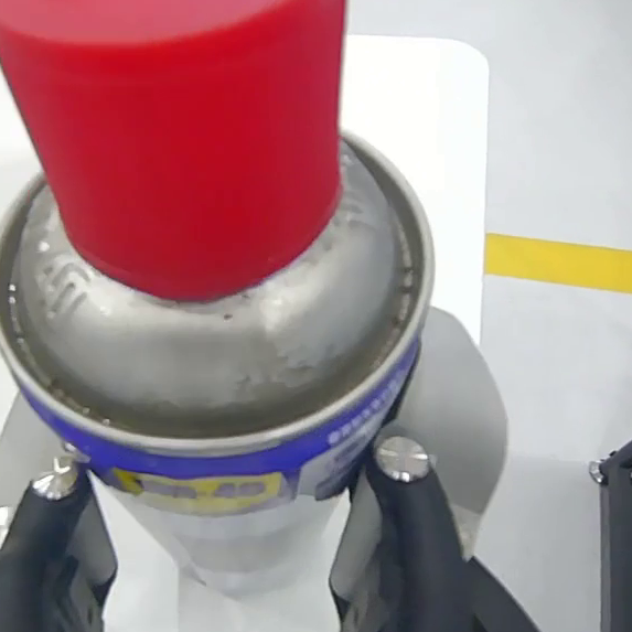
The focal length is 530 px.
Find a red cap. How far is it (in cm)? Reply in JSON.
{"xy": [163, 28], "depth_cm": 4.1}
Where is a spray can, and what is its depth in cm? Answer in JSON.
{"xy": [207, 291], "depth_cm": 6.4}
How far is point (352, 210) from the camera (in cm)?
7.2
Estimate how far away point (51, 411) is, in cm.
7.3
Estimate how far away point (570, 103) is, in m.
1.168
